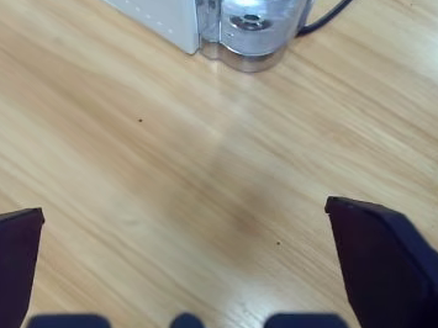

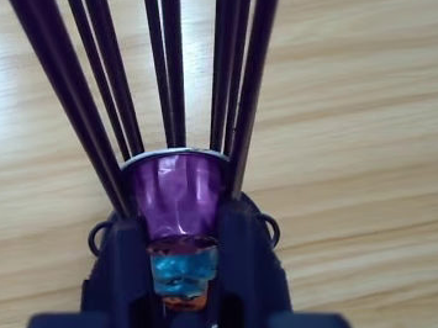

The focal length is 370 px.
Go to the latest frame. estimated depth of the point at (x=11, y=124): 27.9cm
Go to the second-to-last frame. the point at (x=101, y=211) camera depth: 30.8cm
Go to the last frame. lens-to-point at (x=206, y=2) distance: 35.2cm
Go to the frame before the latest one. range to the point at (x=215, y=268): 29.5cm
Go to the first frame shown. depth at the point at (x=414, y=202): 31.2cm
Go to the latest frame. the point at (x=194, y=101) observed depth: 29.7cm
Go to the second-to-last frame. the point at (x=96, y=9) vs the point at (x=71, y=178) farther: The point at (x=96, y=9)
